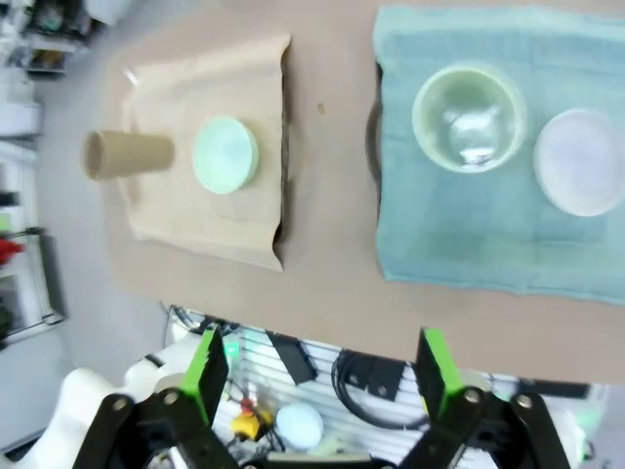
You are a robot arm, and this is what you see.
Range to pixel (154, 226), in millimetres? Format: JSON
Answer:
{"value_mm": 655}
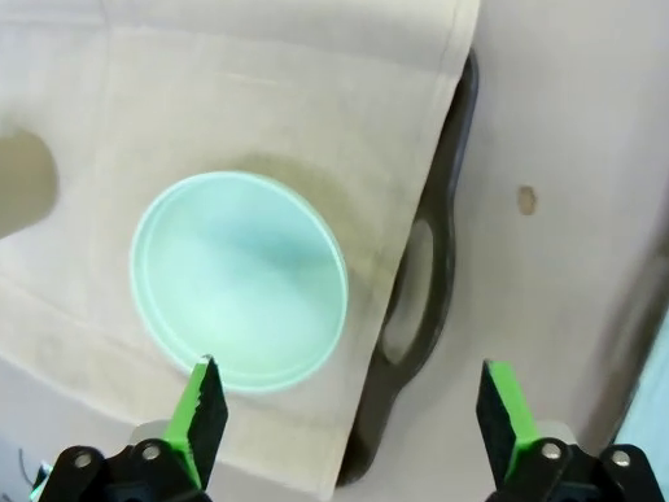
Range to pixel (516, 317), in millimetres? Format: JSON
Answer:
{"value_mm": 255}
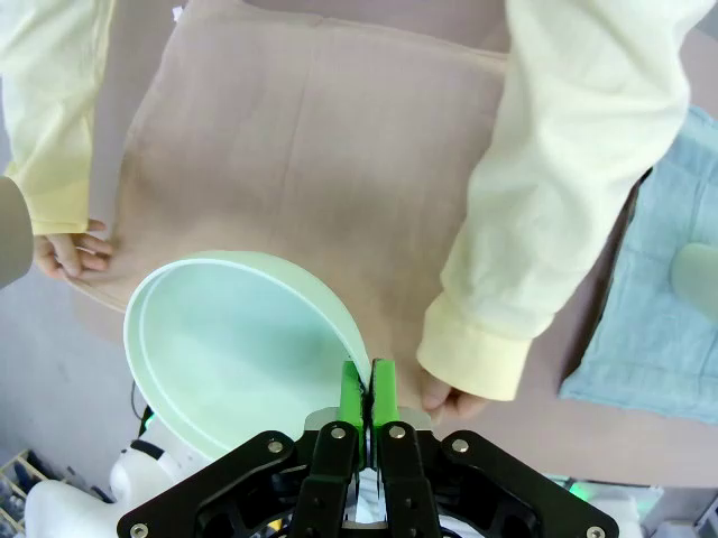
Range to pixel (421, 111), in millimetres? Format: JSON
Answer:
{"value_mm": 376}
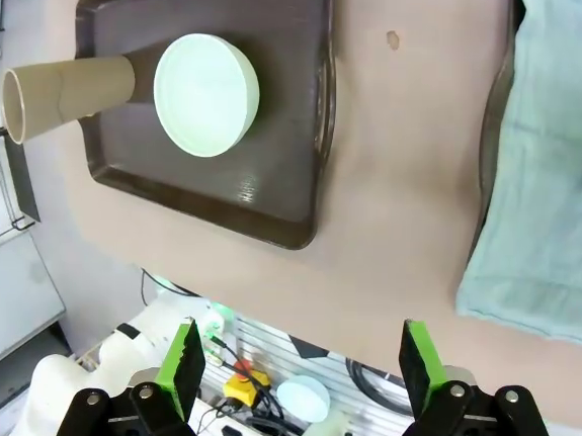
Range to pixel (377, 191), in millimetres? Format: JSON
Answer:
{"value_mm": 325}
